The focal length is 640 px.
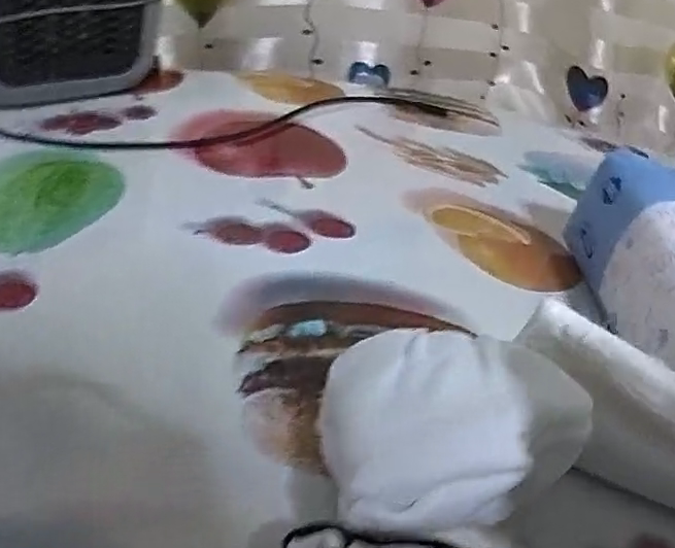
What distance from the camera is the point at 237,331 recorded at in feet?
0.711

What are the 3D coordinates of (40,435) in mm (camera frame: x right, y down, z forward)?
(-88, 42, 168)

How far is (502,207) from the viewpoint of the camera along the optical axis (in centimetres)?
33.6

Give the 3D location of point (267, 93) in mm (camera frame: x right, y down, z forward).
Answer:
(-48, -126, 425)

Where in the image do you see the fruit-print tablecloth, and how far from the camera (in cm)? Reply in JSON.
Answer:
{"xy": [67, 396], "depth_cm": 18.1}

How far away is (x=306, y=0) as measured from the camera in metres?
0.514

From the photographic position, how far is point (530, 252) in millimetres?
302

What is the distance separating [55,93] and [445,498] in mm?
358

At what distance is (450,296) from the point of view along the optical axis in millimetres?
256

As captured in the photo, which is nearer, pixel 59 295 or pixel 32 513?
pixel 32 513

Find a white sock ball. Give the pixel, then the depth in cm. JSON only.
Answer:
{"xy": [448, 432], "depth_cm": 13.3}

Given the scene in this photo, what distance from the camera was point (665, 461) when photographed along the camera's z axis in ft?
0.549

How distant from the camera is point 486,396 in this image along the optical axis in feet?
0.455

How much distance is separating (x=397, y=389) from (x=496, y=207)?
0.211m

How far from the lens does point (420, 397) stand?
0.464ft

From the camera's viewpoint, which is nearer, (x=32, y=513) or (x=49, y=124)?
(x=32, y=513)

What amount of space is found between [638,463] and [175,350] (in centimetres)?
15.1

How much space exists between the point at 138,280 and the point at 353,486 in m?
0.136
